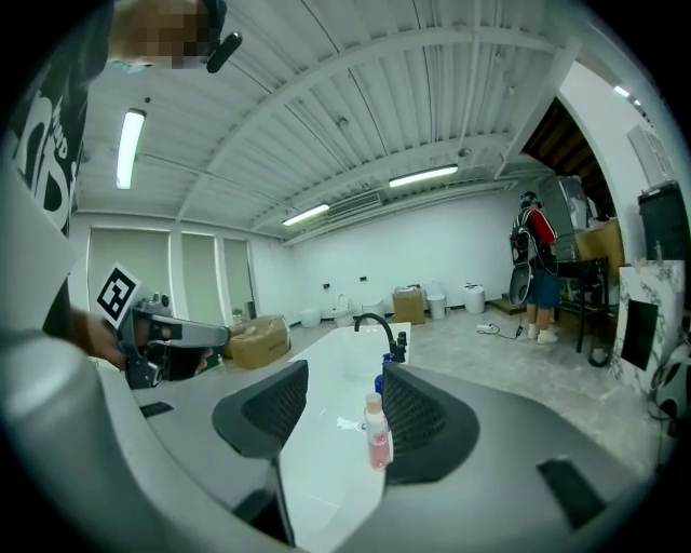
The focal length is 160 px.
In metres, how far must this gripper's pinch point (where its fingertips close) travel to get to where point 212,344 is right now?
0.19

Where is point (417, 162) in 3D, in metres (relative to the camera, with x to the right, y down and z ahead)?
(1.213, -1.999, 2.312)

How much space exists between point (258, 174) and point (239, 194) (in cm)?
62.9

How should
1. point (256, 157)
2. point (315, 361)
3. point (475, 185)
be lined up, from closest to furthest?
1. point (315, 361)
2. point (256, 157)
3. point (475, 185)

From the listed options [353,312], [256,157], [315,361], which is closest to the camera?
[315,361]

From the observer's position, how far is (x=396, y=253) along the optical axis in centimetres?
367.9

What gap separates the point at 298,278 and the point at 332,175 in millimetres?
3131

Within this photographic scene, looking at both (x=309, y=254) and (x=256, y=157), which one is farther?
(x=309, y=254)

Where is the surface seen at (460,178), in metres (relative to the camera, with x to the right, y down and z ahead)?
(2.467, -2.178, 2.773)

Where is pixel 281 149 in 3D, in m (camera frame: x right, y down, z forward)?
(-0.836, -1.671, 1.691)

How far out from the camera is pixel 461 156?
5.458ft

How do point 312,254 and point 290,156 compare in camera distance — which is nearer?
point 290,156

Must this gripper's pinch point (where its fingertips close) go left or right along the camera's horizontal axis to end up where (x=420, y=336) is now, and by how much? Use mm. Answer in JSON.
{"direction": "right", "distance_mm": 1155}

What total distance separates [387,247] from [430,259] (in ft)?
3.37

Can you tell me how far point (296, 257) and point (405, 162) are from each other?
379.2cm

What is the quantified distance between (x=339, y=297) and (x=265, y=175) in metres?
3.03

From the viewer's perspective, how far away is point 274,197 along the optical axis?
107.19 inches

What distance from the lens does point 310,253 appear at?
15.016 feet

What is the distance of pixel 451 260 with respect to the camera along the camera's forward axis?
3220 mm

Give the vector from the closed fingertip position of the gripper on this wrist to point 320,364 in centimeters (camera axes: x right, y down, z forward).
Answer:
(-17.4, 53.8, 94.3)

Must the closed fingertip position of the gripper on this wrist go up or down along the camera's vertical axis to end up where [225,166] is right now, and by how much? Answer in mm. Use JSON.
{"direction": "up", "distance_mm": 1572}

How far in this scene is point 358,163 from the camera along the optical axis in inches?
88.10

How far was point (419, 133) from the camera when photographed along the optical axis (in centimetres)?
168.3

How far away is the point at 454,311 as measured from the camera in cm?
314.7

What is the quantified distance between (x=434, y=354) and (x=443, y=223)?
287.9 cm

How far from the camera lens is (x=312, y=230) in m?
4.05

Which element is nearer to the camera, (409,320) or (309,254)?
(409,320)
